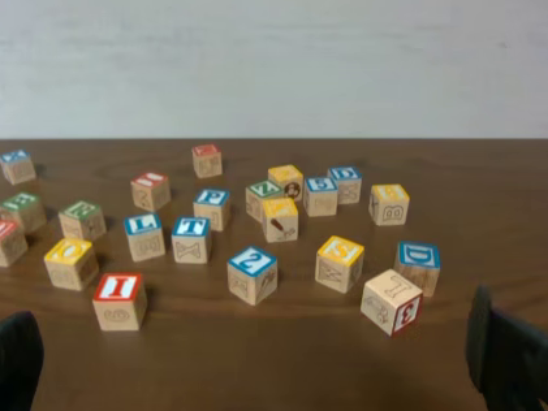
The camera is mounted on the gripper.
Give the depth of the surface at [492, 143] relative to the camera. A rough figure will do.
About 62 centimetres.
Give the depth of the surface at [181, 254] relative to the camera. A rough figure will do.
About 38 centimetres.
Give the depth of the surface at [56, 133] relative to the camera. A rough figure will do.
About 62 centimetres.
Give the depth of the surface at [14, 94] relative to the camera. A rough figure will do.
About 58 centimetres.
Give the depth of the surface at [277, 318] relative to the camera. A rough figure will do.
About 33 centimetres.
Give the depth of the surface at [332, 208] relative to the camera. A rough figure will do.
About 45 centimetres.
